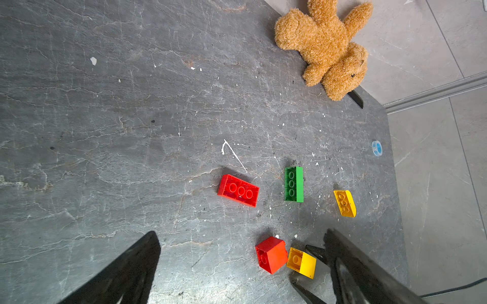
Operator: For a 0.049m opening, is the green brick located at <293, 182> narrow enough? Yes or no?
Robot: yes
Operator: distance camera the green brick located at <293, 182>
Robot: Close to 0.336m.
